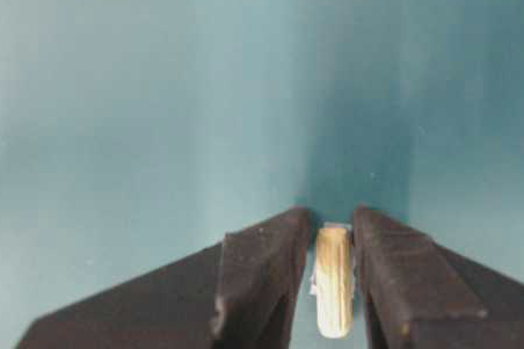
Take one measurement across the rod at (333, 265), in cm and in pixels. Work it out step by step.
True span ≈ 2.9 cm
Opposite edges: (333, 223), (333, 339)
Span in pixels = 339 − 223 = 116 px
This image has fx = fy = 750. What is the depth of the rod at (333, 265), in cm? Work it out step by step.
Distance = focal length × true span / span in pixels = 750 × 2.9 / 116 = 18.8 cm
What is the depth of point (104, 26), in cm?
17.7
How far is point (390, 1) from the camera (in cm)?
17.3
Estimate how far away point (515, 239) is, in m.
0.186
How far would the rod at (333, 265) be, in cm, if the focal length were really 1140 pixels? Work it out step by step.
Distance = focal length × true span / span in pixels = 1140 × 2.9 / 116 = 28.5 cm
